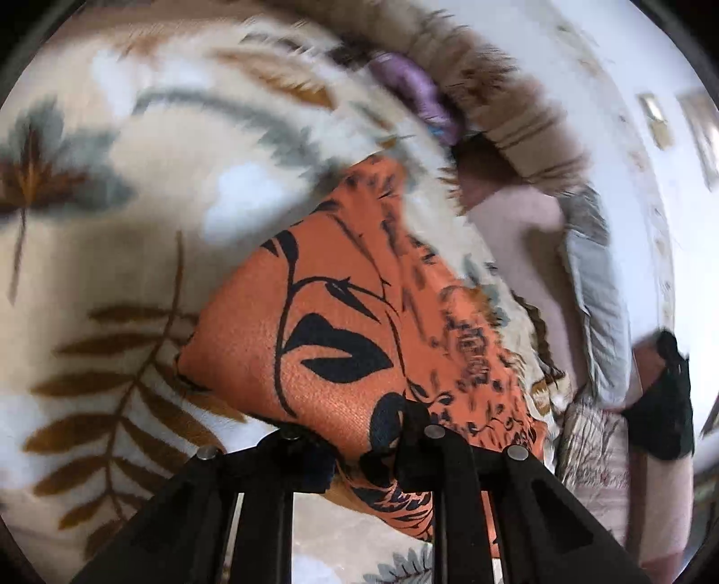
Compare the depth of the point at (x=382, y=479) and the point at (x=527, y=126). Which is farther?
a: the point at (x=382, y=479)
b: the point at (x=527, y=126)
b: the point at (x=527, y=126)
Compare the depth of the point at (x=503, y=298) and the point at (x=196, y=218). Which is farther?
a: the point at (x=196, y=218)
b: the point at (x=503, y=298)
b: the point at (x=503, y=298)
Compare the depth of the point at (x=563, y=143) and the point at (x=485, y=254). Which is farther?
a: the point at (x=563, y=143)
b: the point at (x=485, y=254)
b: the point at (x=485, y=254)
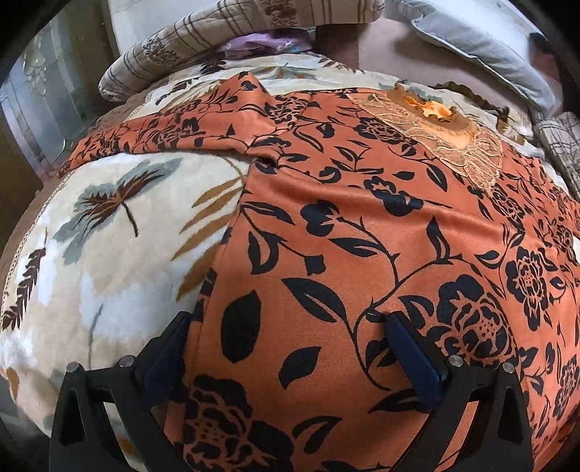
Compare the depth of the point at (x=303, y=361) and the point at (x=149, y=86). Which is farther?
a: the point at (x=149, y=86)
b: the point at (x=303, y=361)
a: the point at (x=149, y=86)
Compare the depth of the point at (x=196, y=324) and the point at (x=317, y=99). Which is farther?
a: the point at (x=317, y=99)
b: the point at (x=196, y=324)
a: the point at (x=317, y=99)
Compare the depth of the point at (x=450, y=136) and the point at (x=401, y=220). Which is farther?
a: the point at (x=401, y=220)
b: the point at (x=450, y=136)
b: the point at (x=450, y=136)
